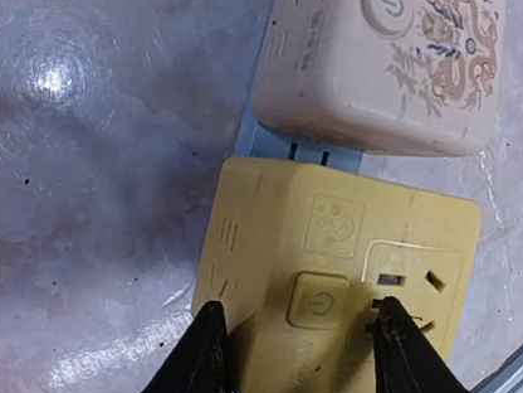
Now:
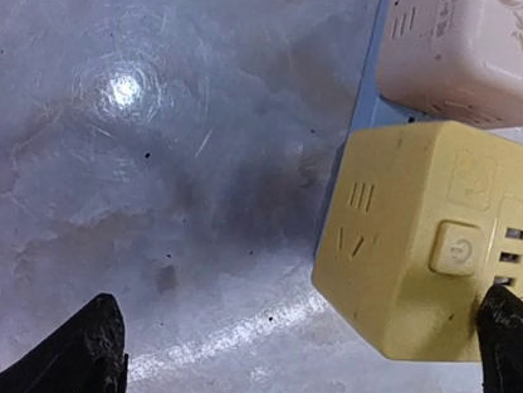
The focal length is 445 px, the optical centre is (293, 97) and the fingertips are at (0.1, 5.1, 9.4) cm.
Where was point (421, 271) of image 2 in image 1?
[280, 323]
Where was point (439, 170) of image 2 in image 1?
[294, 218]
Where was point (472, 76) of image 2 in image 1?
[336, 116]
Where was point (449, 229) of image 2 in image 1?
[307, 282]
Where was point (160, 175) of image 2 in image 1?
[40, 202]
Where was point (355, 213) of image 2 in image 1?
[223, 251]
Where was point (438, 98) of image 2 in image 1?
[312, 130]
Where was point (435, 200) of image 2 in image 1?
[291, 250]
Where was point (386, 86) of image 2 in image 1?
[261, 113]
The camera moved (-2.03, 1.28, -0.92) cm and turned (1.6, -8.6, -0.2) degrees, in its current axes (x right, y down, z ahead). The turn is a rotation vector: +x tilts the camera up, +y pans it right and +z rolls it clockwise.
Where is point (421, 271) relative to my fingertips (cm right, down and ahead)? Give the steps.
Match in image 1: (280, 323)
Lens distortion: too large to triangulate
Depth by eye ≈ 9.3 cm
Right of the camera ≈ 2.9 cm
Down from the camera ≈ 4.0 cm
Offset = (right, down, depth) - fingertips = (2.9, 4.0, 9.3) - (0.1, 5.1, 9.4) = (2.8, -1.1, -0.1) cm
If I closed now, would that point be between the fingertips? maybe
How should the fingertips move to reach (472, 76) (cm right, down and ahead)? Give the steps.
Match in image 1: (336, 116)
Lens distortion: too large to triangulate
Depth by eye ≈ 10.7 cm
Right of the camera ≈ 4.5 cm
Down from the camera ≈ -0.5 cm
Offset = (right, down, depth) - fingertips = (4.5, -0.5, 10.7) - (0.1, 5.1, 9.4) = (4.4, -5.6, 1.3) cm
If I closed now, would that point be between the fingertips? no
